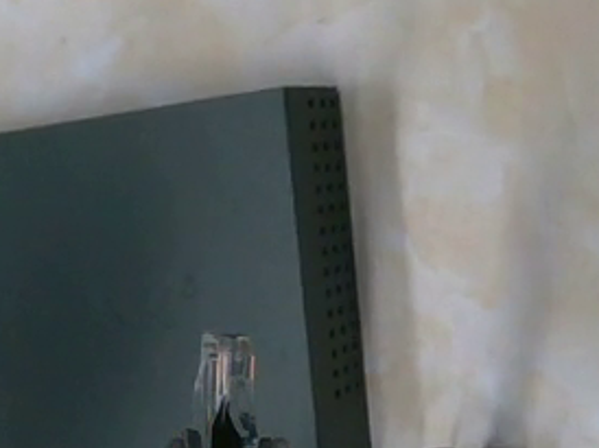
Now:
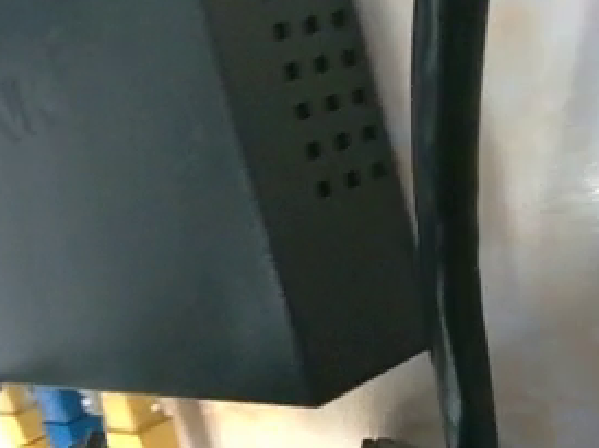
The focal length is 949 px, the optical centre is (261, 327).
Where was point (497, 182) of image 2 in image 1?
[420, 399]
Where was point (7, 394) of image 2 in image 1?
out of view
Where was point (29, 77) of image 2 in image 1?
[149, 293]
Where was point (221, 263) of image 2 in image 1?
[278, 424]
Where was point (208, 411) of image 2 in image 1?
out of view
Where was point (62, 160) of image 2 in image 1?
[162, 345]
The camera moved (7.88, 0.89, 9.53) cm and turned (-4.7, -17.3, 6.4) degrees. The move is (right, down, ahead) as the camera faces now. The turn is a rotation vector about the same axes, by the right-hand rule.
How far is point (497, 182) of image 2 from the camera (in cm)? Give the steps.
Same point in image 1: (420, 399)
Lens distortion: small
Without the rotation = (420, 399) rotated by (4.7, 17.3, -6.4) degrees = (743, 287)
Shift in x = 743 - 497 = 246 px
Pixels from centre = 743 - 261 = 482 px
Depth = (focal length × move right - pixels from centre × move ahead) / shift = (949 × 7.88 - 482 × 9.53) / 246 = (7478.12 - 4593.46) / 246 = 2884.66 / 246 = 11.7 cm
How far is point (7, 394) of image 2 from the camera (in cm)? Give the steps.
Same point in image 1: out of view, so can't triangulate
Depth by eye ≈ 22.4 cm
